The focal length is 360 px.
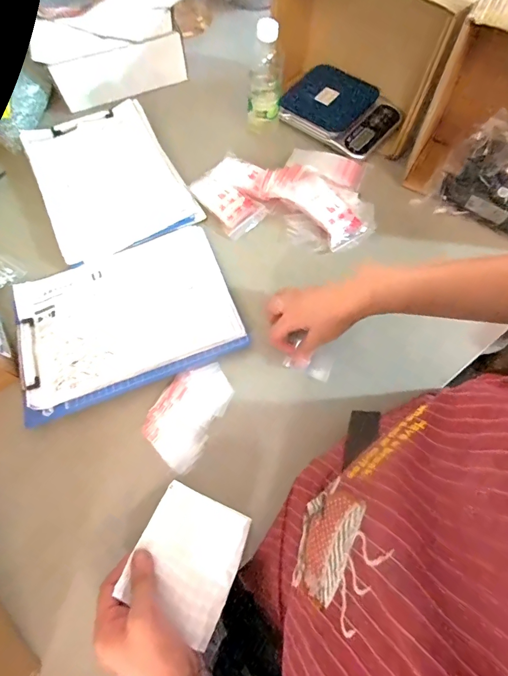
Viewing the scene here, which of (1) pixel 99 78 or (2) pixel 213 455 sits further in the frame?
(1) pixel 99 78

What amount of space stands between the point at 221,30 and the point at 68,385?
87.1 centimetres

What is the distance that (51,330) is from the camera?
52.3 centimetres

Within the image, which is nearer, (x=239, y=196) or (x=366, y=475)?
(x=366, y=475)

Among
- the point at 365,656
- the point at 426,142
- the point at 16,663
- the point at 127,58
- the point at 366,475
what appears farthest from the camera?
the point at 127,58

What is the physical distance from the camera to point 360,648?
7.73 inches

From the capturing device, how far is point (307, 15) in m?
0.63

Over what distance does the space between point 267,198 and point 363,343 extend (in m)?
0.29

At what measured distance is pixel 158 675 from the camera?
30.8cm

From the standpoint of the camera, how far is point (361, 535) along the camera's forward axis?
0.23 meters

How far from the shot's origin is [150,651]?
31.7cm

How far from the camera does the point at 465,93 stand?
20.90 inches

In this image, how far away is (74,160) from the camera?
2.147 ft

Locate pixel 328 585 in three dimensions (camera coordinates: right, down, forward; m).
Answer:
(0.048, 0.158, 0.231)

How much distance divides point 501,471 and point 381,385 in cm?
29.9

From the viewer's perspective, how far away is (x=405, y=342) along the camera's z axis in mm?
492

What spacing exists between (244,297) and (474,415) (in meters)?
0.35

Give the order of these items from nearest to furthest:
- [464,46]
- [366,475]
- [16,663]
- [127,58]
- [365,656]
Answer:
[365,656] → [366,475] → [16,663] → [464,46] → [127,58]

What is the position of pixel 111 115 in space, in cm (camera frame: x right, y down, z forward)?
(-27.0, -42.1, 68.5)

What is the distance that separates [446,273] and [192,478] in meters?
0.37

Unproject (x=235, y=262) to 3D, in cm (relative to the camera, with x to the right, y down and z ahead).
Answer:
(-2.9, -11.6, 55.6)

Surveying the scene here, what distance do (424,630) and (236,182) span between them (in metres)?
0.60

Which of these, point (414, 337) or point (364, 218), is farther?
point (364, 218)
